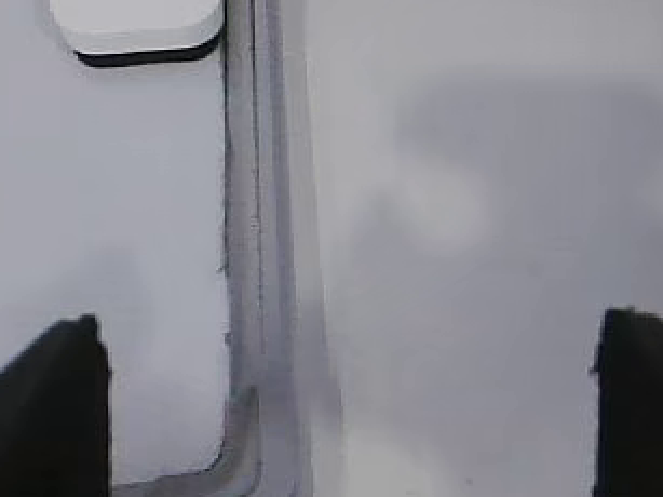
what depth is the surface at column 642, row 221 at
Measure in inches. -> Roughly 14.1 inches from the viewpoint.
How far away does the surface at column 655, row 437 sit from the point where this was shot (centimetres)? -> Somewhere near 10.1 centimetres.
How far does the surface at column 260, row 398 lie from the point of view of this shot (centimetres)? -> Somewhere near 31.2 centimetres.
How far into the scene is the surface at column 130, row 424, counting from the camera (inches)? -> It's roughly 12.5 inches from the lens.
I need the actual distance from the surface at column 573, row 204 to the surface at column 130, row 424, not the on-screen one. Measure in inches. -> Looks like 6.4 inches.
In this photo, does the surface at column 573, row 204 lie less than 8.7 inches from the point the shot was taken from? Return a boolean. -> False
